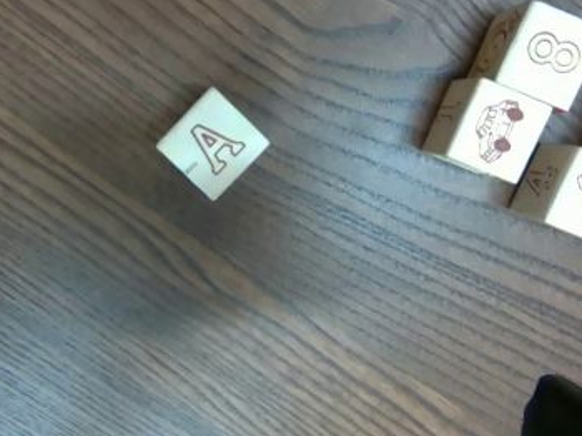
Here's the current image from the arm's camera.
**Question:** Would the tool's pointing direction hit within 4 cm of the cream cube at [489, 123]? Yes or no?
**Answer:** no

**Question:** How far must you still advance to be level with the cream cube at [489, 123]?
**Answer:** 11.7 cm

